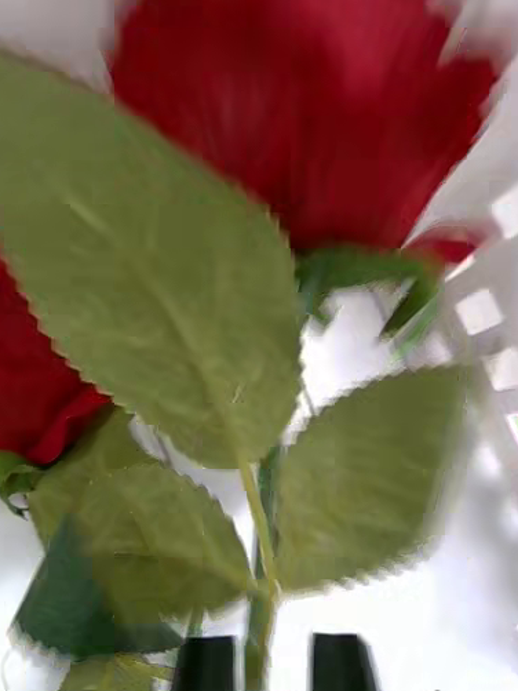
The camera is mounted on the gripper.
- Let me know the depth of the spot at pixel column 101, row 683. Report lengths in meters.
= 0.174
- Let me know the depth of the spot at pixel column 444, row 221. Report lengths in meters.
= 0.220
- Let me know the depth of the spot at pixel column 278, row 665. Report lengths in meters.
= 0.191
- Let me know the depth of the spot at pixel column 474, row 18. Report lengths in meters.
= 0.177
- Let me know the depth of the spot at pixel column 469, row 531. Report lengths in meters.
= 0.218
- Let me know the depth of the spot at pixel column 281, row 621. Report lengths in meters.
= 0.195
